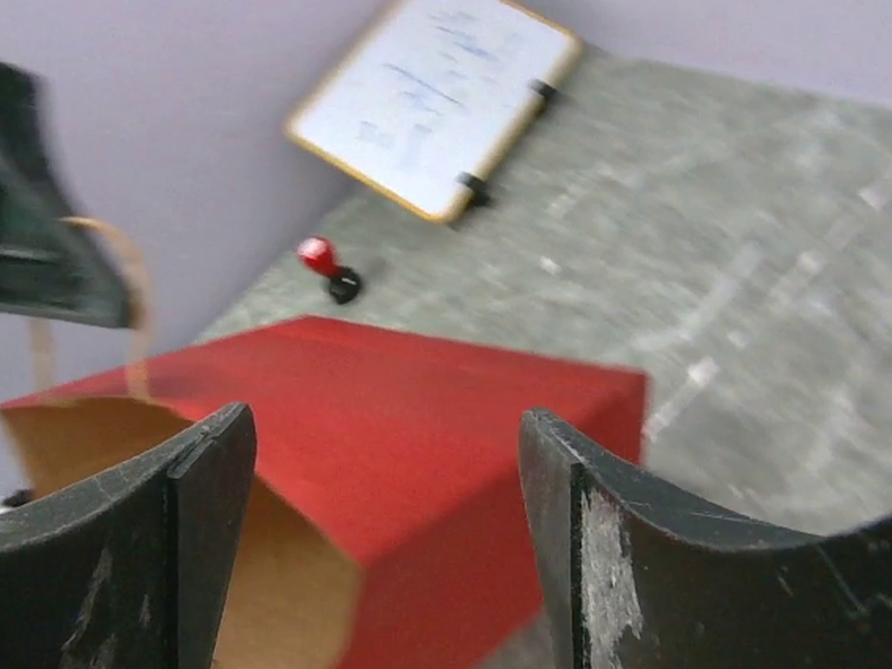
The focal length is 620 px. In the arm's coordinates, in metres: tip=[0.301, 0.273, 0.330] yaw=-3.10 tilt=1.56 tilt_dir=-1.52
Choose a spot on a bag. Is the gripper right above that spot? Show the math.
Bag: at (386, 561)
Where the gripper would land: (641, 665)
Gap right in the picture ~ -0.043 m
Gap up in the picture ~ -0.006 m, after correcting for the viewing angle (in raw pixels, the point is above the landing spot)
Picture right, in the arm's axes = (cos(yaw), sin(yaw)) = (cos(-3.10), sin(-3.10)) = (-0.999, -0.042)
Picture up, in the arm's axes = (-sin(yaw), cos(yaw)) = (0.042, -0.999)
Move = gap right * picture right + gap up * picture up = -0.043 * (-0.999, -0.042) + (-0.006) * (0.042, -0.999) = (0.043, 0.008) m
Goal = tip + move = (0.301, 0.273) + (0.043, 0.008) = (0.344, 0.281) m
Length of the move = sqrt(0.043**2 + 0.008**2) = 0.044 m
Lined up (within 0.02 m)? 0.044 >= 0.02, so no
